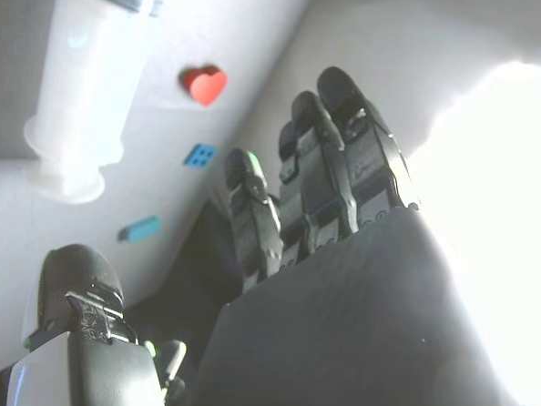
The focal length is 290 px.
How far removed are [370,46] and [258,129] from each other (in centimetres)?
23.4

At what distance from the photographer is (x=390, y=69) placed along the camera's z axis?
461mm

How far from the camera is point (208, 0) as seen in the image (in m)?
0.329

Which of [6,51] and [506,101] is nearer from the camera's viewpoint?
[6,51]

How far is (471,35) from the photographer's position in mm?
403

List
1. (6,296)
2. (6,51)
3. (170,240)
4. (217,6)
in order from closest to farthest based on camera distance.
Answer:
(6,51) < (217,6) < (6,296) < (170,240)

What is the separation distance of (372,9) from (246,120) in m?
0.264

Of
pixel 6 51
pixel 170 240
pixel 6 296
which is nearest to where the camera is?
pixel 6 51

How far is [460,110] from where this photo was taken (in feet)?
1.429

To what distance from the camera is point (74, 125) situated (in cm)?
27.7

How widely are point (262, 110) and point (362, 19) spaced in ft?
0.699

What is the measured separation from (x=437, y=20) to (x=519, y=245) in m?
0.372

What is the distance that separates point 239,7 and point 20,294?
0.519 m

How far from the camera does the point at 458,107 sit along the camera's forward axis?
1.429ft

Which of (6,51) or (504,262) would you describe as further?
(504,262)

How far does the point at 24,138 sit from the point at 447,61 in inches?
21.29

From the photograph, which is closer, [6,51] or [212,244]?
[6,51]

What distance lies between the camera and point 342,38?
0.473 m

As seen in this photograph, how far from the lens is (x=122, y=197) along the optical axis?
462mm

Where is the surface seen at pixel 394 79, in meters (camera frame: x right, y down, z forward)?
(0.198, -0.197, 0.463)

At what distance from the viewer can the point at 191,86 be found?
0.380m

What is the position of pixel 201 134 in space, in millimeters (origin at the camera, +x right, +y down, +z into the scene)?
(-109, -109, 481)

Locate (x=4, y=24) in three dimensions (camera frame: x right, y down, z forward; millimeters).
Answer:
(-204, -137, 233)
